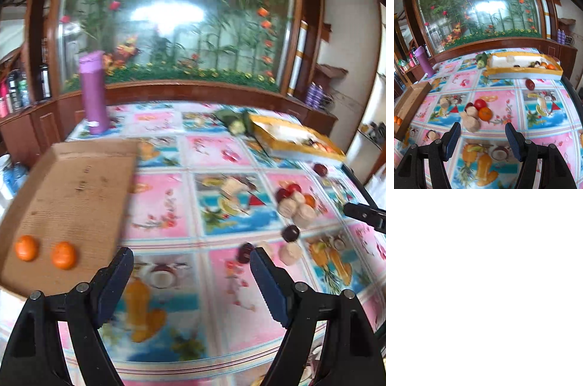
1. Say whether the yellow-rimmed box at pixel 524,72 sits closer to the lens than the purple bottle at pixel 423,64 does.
yes
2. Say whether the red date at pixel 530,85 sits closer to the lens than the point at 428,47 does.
yes
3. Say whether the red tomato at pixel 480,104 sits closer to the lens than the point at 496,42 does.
yes
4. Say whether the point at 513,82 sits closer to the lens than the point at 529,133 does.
no
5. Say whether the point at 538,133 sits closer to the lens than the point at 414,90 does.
yes
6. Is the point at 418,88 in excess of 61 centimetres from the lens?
no
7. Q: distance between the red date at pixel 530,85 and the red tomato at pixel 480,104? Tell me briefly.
Straight line: 15.4 centimetres.
